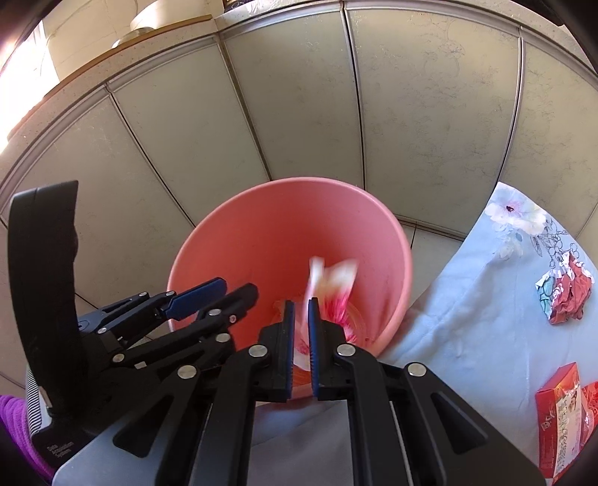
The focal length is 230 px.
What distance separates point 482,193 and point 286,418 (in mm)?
680

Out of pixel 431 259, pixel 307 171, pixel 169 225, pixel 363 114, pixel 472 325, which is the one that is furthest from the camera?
pixel 307 171

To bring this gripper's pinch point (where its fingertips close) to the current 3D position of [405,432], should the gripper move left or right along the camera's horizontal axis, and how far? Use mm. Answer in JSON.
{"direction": "right", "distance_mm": 32}

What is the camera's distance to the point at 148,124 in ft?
1.318

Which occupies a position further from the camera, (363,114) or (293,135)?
(293,135)

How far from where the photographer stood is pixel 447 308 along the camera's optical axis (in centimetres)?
13.5

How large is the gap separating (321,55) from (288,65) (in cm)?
10.2

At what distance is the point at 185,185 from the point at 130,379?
0.608m

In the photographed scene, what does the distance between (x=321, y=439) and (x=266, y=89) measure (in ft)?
2.466

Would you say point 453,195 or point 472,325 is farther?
point 453,195

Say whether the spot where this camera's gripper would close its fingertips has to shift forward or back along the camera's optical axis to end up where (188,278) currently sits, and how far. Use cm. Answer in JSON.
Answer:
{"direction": "forward", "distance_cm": 9.2}

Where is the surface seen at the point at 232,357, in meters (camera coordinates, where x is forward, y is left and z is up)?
(0.074, 0.025, -0.040)

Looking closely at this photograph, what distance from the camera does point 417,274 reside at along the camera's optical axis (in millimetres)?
645

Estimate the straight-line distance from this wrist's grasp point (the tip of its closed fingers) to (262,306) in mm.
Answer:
251

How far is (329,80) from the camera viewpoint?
1.530 ft

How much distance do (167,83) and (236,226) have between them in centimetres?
48.0

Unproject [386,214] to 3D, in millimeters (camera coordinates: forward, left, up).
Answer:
(194, -77, 30)

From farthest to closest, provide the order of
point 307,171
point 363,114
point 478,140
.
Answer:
point 307,171, point 363,114, point 478,140

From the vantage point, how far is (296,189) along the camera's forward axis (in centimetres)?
25.9

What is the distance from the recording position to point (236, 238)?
0.906 ft

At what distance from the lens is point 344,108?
1.691 ft

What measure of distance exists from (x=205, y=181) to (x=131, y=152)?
25.6 centimetres

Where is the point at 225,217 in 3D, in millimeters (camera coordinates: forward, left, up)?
(258, 88, 35)

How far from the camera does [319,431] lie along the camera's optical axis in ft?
0.354

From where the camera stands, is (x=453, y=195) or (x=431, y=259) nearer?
(x=453, y=195)

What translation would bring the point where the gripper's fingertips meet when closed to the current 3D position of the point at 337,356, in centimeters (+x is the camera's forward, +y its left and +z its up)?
(-5.5, -1.2, -0.2)

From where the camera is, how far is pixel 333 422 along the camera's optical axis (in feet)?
0.362
